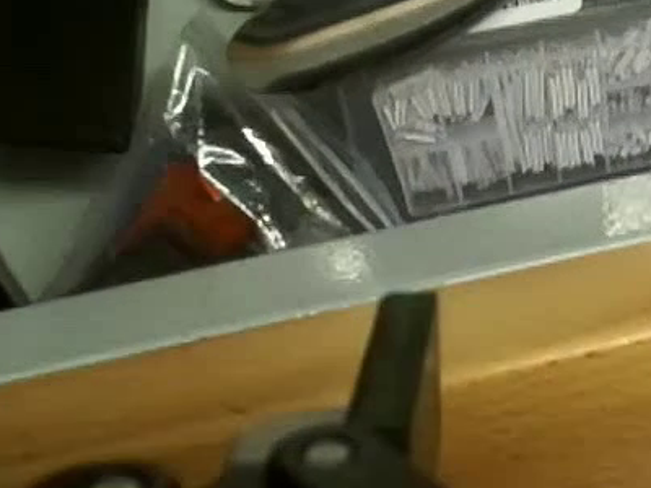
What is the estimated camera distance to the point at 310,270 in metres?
0.304

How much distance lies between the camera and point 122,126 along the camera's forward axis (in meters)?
0.336

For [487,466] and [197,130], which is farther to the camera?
[197,130]

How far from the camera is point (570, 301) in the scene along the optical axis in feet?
0.862

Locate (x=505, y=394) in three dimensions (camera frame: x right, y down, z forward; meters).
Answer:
(0.038, 0.032, 0.252)

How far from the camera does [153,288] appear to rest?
0.312 m

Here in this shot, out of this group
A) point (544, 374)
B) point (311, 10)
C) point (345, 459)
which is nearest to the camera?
point (345, 459)

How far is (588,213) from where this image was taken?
299 mm

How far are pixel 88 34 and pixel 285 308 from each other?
0.094m

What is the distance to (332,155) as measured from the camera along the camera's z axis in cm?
35.1

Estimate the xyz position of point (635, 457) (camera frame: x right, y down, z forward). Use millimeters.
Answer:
(69, 48, 262)

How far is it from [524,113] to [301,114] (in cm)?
6.6

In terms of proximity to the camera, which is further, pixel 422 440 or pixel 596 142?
pixel 596 142

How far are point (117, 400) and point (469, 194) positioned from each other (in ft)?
0.449

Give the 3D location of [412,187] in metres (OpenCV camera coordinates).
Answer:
(0.026, -0.017, 0.361)

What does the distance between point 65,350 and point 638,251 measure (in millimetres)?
135

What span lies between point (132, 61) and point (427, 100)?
8.3 cm

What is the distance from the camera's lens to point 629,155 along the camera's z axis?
1.183 ft

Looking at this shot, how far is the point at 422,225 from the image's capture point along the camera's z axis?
31.4 cm

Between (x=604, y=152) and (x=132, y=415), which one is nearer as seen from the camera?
(x=132, y=415)

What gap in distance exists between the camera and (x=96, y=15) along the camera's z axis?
0.323 meters

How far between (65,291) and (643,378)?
194 millimetres

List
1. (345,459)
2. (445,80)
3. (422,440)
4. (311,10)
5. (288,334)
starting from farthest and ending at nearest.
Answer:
(445,80)
(311,10)
(288,334)
(422,440)
(345,459)
